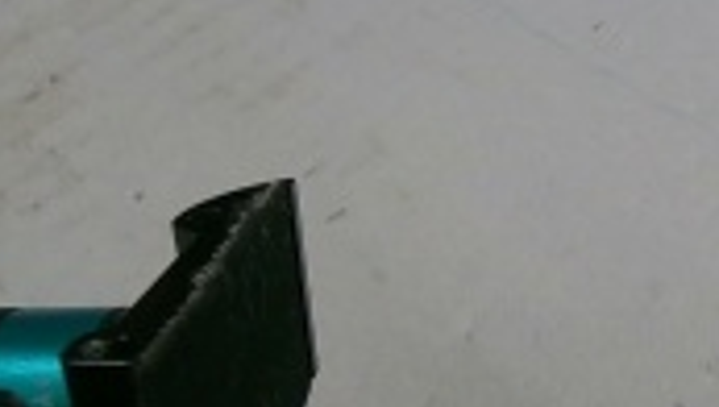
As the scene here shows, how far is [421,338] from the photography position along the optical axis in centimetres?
17.6

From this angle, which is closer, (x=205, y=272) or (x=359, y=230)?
(x=205, y=272)

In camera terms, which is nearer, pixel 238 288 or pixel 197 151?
pixel 238 288

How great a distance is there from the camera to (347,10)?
0.246 m

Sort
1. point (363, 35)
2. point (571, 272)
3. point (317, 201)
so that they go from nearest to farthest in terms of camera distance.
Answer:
point (571, 272) < point (317, 201) < point (363, 35)

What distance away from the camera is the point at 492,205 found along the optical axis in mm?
196

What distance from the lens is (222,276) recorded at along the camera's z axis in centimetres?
9.4

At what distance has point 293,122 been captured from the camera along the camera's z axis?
220mm

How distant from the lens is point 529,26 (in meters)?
0.234

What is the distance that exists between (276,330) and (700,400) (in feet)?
0.304

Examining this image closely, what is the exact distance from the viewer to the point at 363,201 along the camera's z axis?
7.91 inches

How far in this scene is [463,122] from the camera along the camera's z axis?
8.41 inches

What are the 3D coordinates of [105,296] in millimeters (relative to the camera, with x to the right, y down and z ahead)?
(-49, 19, 192)

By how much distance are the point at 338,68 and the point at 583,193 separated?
0.232 feet

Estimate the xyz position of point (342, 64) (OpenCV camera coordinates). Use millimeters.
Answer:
(-3, -34, 232)

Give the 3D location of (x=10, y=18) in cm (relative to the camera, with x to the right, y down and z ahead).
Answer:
(-8.7, -4.7, 25.9)

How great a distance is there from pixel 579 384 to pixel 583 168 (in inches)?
2.21

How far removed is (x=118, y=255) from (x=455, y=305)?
0.071 metres

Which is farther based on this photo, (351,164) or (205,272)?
(351,164)

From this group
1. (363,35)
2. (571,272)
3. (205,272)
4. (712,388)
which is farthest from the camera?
(363,35)

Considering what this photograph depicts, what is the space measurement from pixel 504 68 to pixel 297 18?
0.057 metres

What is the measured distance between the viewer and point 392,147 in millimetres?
211

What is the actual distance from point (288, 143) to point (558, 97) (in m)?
0.064
